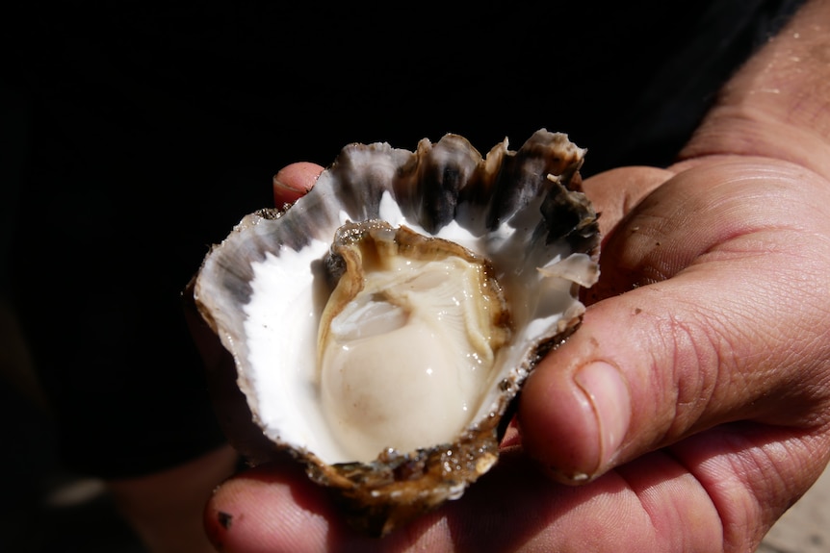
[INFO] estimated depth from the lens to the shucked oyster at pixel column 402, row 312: 0.166m.
